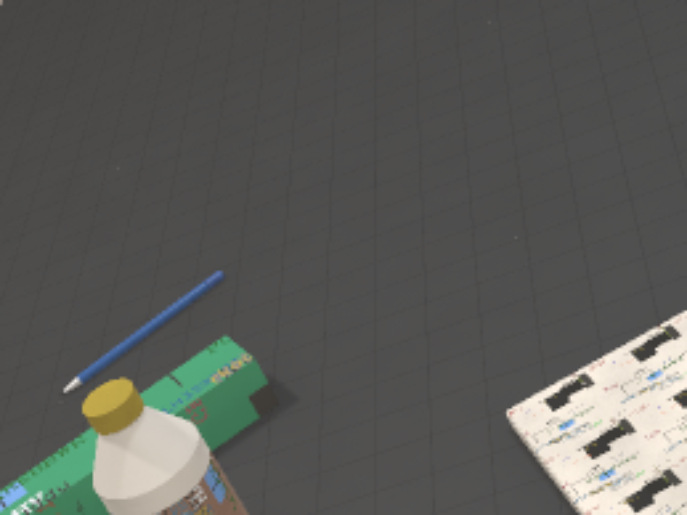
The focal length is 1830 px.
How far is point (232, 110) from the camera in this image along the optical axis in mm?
1569

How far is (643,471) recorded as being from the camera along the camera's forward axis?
94.2 centimetres

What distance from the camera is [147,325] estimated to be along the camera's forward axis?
1304 mm

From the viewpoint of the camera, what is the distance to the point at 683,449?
943 millimetres

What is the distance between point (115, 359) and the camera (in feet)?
4.247

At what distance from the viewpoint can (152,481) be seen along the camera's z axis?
95.3cm

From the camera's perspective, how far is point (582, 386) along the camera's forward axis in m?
1.024
